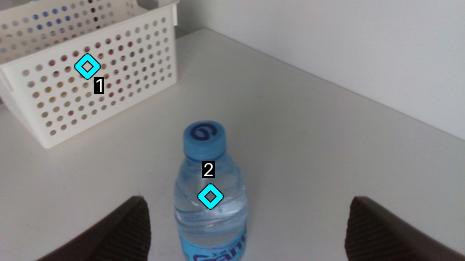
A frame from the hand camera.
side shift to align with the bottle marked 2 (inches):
left: 0.9
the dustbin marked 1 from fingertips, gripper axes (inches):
left: 8.0, up: 0.1, forward: 13.7
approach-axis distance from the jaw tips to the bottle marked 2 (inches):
4.6
